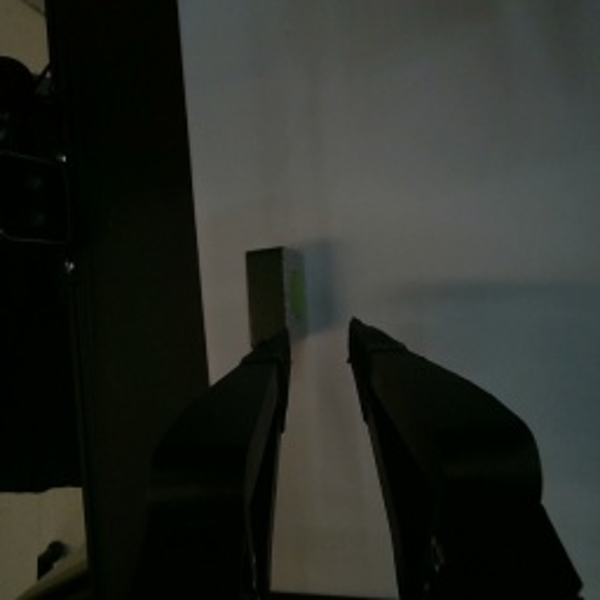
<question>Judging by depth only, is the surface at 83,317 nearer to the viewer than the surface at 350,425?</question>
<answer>No</answer>
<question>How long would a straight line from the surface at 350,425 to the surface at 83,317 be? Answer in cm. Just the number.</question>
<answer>19.6</answer>
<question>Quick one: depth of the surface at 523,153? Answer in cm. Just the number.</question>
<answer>17.9</answer>
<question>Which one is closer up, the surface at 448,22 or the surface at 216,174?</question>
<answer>surface at 448,22</answer>
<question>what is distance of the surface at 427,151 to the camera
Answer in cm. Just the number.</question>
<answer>19.1</answer>
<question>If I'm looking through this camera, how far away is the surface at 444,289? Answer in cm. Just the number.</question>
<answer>19.0</answer>
